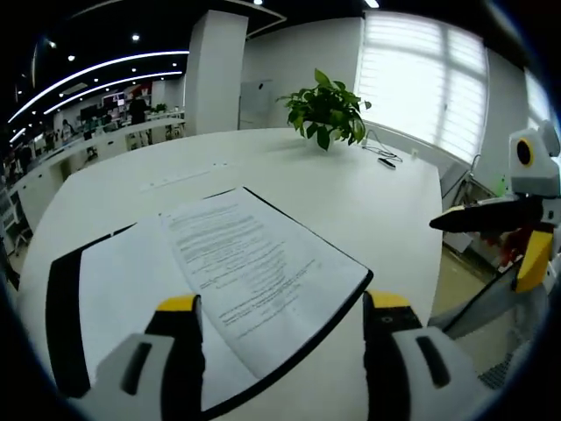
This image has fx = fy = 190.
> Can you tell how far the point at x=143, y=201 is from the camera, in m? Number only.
0.322
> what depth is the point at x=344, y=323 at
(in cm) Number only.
16.6
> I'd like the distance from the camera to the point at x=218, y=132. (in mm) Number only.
1006
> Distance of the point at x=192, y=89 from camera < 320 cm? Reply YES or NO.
YES
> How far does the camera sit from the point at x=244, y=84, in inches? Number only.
118.2
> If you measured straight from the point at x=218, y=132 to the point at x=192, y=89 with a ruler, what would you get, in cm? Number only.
194.5
